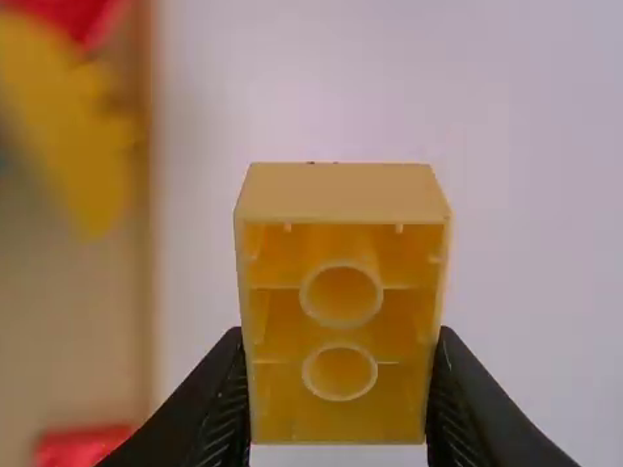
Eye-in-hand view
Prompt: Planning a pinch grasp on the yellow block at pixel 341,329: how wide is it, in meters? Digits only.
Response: 0.032

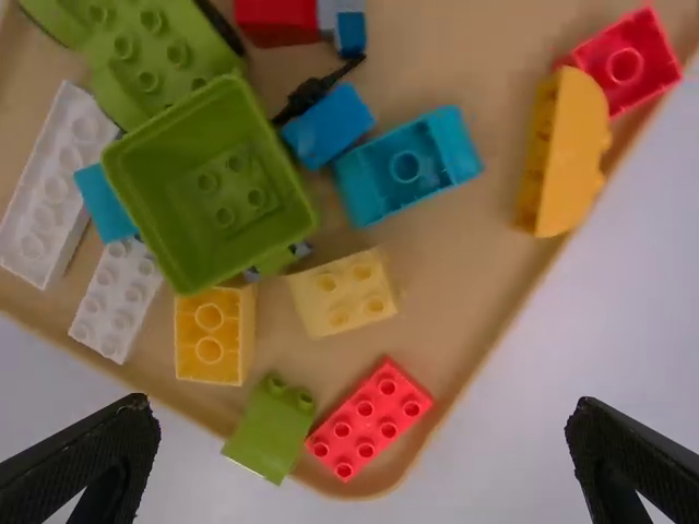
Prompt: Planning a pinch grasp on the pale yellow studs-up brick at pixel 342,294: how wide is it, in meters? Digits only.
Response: 0.033

